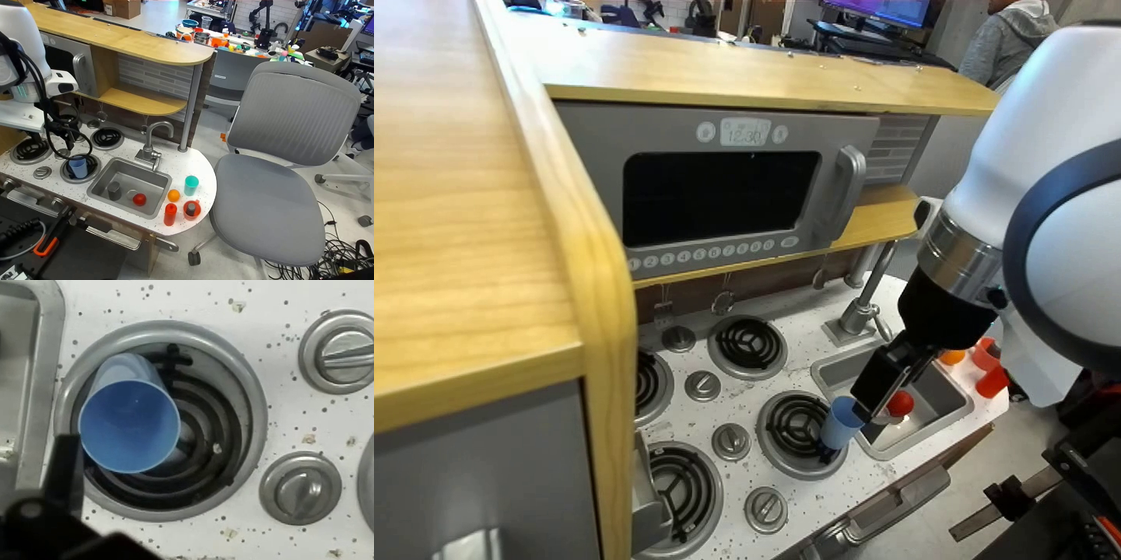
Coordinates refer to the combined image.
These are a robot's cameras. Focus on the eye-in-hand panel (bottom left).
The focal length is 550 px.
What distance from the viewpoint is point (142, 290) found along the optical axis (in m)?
0.315

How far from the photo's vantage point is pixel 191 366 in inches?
12.69

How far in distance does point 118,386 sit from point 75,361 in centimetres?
8.2

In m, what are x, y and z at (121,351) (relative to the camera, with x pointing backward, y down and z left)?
(-0.319, -0.040, 0.038)

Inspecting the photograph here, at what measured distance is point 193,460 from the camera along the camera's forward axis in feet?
1.094

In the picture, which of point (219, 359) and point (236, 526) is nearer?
point (219, 359)

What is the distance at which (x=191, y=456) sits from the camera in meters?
0.334

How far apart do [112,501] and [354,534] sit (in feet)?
0.533

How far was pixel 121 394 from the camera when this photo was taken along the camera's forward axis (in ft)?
0.844

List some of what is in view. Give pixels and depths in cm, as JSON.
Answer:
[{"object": "blue cup", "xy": [129, 427], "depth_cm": 25.9}]

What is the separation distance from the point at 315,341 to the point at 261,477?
0.092 m

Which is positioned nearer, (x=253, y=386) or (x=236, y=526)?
(x=253, y=386)

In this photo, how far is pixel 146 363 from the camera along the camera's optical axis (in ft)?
0.994

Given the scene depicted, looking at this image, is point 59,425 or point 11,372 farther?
point 11,372

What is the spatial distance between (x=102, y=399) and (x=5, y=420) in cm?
17.8

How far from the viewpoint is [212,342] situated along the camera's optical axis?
1.053ft

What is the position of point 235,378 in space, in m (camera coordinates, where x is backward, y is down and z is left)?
(-0.330, -0.025, -0.029)

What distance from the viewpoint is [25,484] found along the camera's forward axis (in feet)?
1.144
